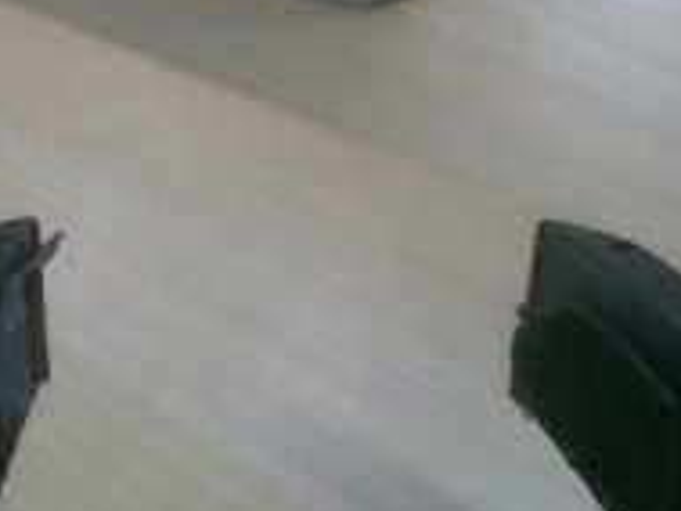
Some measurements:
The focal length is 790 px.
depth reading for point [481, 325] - 16.5 cm
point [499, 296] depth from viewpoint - 16.9 cm
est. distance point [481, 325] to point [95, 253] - 8.5 cm
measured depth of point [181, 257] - 17.4 cm
